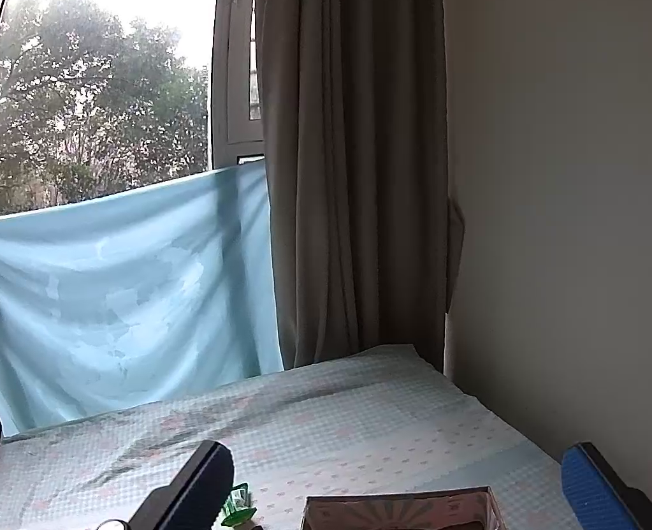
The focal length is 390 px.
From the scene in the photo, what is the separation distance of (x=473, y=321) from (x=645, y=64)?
86.9cm

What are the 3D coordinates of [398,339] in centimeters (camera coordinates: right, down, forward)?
(24.4, 25.3, 130.0)

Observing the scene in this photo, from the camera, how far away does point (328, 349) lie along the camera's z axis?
119.9 cm

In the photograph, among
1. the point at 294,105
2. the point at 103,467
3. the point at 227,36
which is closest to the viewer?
the point at 103,467

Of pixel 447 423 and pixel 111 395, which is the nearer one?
pixel 447 423

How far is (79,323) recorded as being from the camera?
3.630 feet

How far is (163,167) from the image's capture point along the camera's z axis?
1.158m

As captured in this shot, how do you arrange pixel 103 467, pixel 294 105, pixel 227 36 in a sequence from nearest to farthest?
pixel 103 467
pixel 294 105
pixel 227 36

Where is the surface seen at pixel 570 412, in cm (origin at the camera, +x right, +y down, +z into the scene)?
(57.8, 33.8, 74.8)

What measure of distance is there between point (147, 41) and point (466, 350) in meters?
1.475

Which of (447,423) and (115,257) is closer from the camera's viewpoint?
(447,423)

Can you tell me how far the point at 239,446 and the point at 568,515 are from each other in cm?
73.8

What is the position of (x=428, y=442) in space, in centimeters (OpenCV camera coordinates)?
(22.4, 39.4, 78.8)

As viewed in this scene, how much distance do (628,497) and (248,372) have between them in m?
1.363

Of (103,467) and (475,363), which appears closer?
(103,467)

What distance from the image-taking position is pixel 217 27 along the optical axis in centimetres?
109.1

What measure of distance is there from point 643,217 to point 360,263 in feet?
2.648

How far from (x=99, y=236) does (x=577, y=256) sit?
4.296 ft

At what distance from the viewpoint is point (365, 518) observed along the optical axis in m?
0.558

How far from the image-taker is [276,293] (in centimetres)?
117.5

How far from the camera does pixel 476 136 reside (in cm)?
100.7

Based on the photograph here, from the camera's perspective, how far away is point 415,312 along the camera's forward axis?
1.291m

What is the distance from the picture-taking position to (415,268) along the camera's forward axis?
4.118 feet
